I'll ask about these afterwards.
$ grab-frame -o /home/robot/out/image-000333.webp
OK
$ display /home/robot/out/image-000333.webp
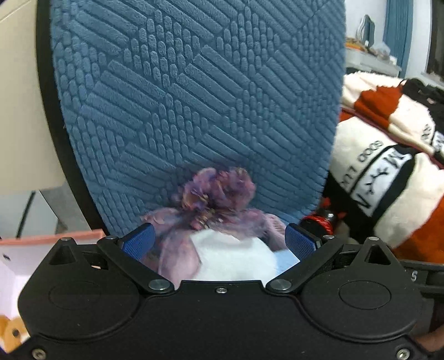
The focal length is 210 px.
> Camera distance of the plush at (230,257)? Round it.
About 22cm
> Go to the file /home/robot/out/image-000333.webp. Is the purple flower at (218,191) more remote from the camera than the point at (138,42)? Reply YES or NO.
YES
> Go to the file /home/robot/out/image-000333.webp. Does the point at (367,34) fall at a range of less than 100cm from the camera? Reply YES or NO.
NO
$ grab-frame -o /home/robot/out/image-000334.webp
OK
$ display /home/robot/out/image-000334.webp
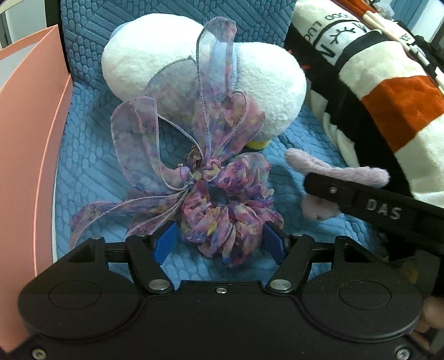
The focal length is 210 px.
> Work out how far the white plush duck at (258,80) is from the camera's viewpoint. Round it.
About 18cm
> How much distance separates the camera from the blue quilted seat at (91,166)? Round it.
About 21cm
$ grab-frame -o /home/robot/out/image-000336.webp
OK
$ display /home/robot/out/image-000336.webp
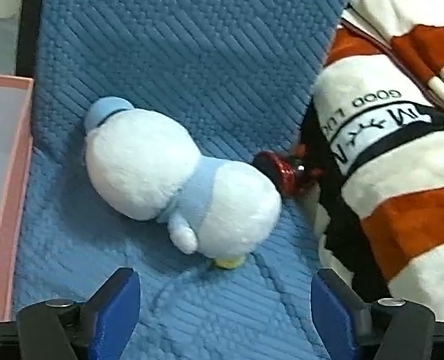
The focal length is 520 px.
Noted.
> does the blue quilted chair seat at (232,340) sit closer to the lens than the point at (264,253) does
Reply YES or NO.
YES
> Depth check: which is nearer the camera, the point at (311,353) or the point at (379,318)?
The point at (379,318)
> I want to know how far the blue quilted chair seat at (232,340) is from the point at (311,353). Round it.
About 10cm
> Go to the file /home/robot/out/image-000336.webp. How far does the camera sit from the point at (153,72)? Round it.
About 65cm
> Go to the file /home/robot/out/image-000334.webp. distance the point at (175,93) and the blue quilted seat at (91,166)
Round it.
About 13cm
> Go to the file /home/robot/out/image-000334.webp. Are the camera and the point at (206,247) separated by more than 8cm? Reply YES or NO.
YES
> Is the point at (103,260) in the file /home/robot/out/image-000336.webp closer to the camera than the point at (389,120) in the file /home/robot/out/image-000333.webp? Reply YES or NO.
NO
